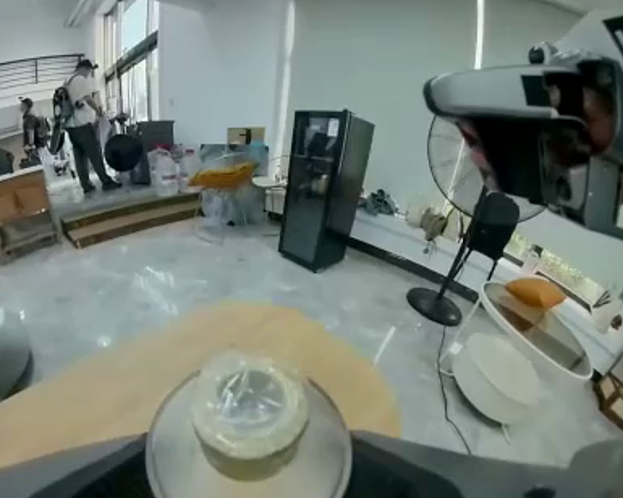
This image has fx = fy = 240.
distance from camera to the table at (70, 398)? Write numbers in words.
twenty-two centimetres
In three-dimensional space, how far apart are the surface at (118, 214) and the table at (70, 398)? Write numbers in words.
two hundred sixty-two centimetres
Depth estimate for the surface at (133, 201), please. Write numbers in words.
two hundred thirty-seven centimetres
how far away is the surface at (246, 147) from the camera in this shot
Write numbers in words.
two hundred forty-five centimetres
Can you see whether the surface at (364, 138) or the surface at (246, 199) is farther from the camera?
the surface at (246, 199)
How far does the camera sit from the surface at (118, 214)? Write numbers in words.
two hundred fifteen centimetres
